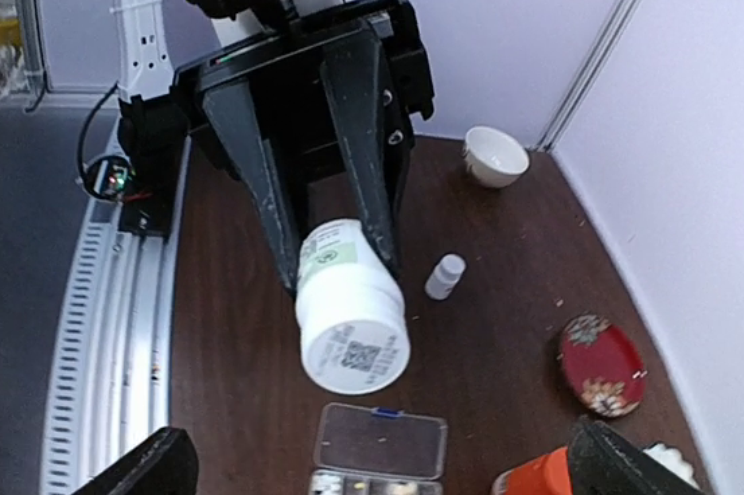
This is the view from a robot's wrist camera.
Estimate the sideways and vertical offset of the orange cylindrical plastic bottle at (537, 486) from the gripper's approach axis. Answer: 14.5 cm right, 27.9 cm down
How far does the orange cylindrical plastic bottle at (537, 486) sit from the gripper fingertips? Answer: ~35.1 cm
